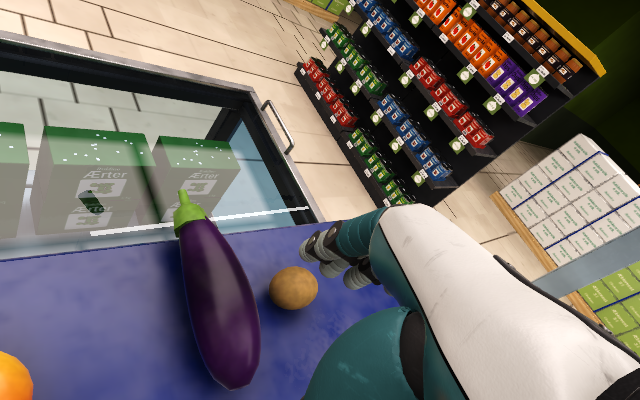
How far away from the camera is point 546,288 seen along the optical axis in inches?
100.75

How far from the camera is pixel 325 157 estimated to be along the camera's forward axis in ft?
9.897

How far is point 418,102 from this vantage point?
3115 mm

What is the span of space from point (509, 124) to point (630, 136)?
11448 millimetres

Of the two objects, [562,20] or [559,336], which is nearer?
[559,336]

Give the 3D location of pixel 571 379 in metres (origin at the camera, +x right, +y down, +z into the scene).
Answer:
(0.043, 0.031, 0.064)

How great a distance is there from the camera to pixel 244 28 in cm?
361.2

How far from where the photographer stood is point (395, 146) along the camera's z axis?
2821 millimetres

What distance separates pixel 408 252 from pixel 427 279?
1.5 centimetres

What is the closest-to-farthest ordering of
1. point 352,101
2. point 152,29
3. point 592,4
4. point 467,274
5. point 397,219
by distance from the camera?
point 467,274
point 397,219
point 152,29
point 352,101
point 592,4

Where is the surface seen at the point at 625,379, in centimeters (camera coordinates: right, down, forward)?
(5.1, 3.0, 6.2)

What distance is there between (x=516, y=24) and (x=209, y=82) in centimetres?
204.5

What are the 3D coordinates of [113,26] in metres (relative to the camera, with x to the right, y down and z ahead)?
(-1.364, -1.146, 2.442)

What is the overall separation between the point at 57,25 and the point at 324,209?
1.941 meters

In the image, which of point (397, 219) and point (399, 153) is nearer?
point (397, 219)

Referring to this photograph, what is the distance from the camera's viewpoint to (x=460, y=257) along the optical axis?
0.101 meters

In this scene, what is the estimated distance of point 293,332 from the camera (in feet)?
1.452

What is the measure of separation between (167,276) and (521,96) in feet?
7.945

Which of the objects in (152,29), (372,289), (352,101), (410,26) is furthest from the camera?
(352,101)

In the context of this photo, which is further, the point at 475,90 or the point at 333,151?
the point at 333,151

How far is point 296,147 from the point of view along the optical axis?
9.357 feet

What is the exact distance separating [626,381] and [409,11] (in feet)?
11.676

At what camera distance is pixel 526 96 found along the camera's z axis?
7.321ft
